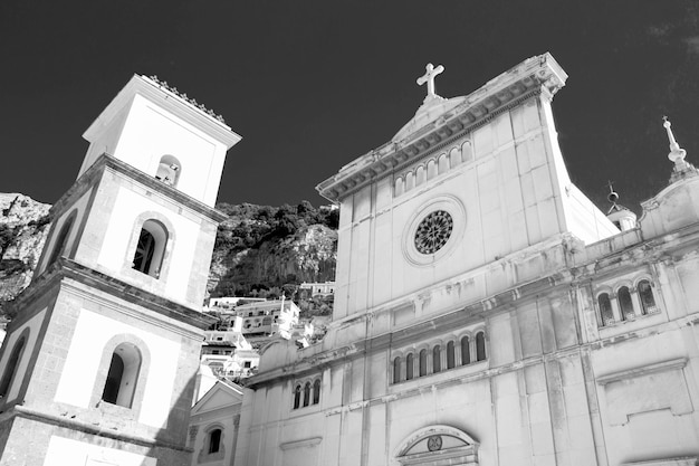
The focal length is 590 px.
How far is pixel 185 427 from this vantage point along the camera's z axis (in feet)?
59.5

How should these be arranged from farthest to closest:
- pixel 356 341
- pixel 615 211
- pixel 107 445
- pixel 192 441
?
pixel 615 211, pixel 192 441, pixel 356 341, pixel 107 445

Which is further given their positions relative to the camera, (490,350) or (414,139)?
(414,139)

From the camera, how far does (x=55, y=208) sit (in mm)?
22469

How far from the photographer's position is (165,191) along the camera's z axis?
68.9 feet

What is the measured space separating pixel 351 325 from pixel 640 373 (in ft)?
33.8

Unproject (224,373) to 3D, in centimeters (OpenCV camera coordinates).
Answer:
(-1594, 1801, 7494)

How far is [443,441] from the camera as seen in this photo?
16516 mm

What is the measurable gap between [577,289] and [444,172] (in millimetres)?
7952

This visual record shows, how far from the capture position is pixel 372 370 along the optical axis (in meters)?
19.5

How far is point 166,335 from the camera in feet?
61.9

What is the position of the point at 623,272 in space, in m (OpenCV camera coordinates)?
(7.00, 1.00, 14.94)

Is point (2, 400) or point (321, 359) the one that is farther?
point (321, 359)

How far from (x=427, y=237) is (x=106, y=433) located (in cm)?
1209

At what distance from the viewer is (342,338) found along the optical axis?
70.3 ft

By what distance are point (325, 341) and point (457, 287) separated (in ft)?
19.3

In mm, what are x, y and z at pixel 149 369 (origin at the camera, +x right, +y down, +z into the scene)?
(-6163, 4189, 18000)

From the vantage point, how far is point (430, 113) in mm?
24344

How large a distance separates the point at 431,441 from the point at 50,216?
1679cm

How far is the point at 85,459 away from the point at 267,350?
9249 millimetres

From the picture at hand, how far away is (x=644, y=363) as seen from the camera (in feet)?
44.5

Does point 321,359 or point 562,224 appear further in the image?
point 321,359

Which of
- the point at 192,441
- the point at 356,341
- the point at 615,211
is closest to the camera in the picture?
the point at 356,341
